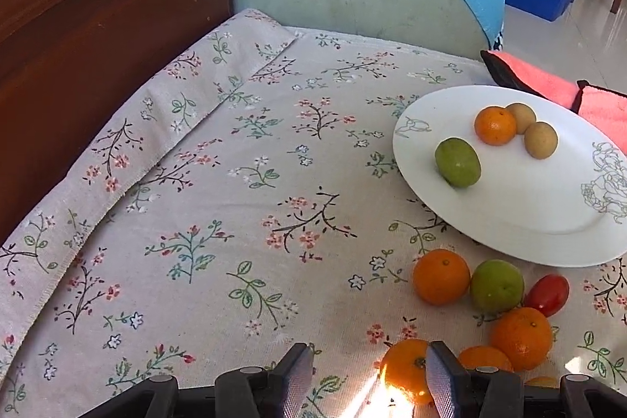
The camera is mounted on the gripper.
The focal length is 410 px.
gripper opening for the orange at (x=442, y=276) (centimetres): 3.1
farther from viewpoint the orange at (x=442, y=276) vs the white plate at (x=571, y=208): white plate
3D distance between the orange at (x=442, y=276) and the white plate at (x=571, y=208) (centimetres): 13.4
